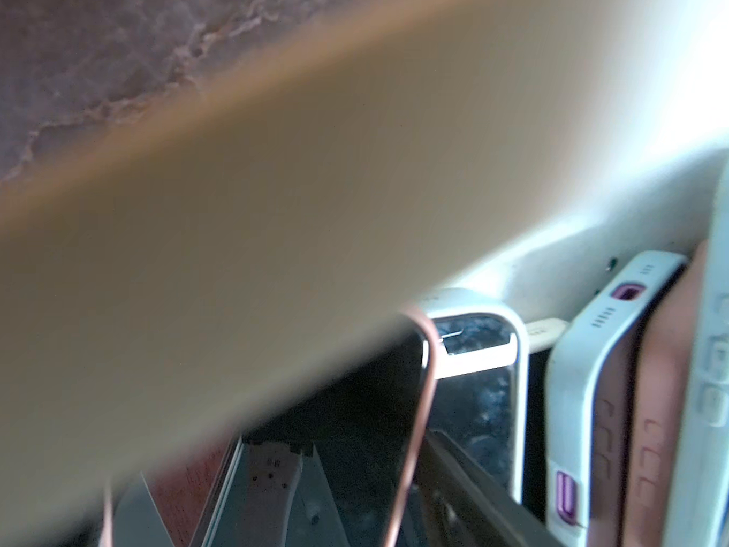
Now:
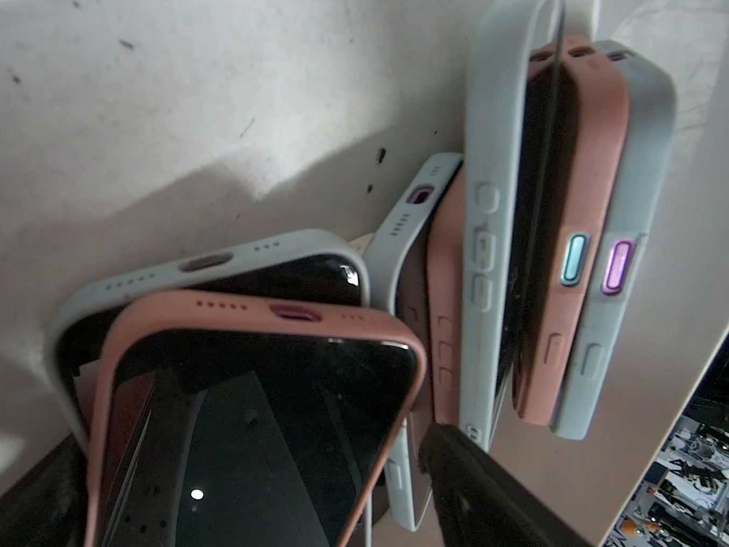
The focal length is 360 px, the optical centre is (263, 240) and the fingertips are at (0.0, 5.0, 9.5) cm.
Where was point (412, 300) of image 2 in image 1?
[610, 393]
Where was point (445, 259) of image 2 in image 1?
[664, 361]
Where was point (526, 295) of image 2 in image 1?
out of view
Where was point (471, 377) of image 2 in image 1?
[686, 498]
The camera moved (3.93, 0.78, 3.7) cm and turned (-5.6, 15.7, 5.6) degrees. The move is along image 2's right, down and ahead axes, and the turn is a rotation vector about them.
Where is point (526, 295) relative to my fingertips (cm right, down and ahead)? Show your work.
Match in image 1: out of view, so can't triangulate
Depth ≈ 13.6 cm
Right of the camera = (x - centre x) * depth / focal length = (526 - 263) * 13.6 / 360 = 9.9 cm
Down from the camera = (y - centre y) * depth / focal length = (295 - 240) * 13.6 / 360 = 2.1 cm
From the fingertips = (right, down, depth) - fingertips = (9.9, 2.1, 13.6) - (0.0, 5.0, 9.5) = (9.9, -2.9, 4.1) cm
Would closing now pinch that exact spot? no
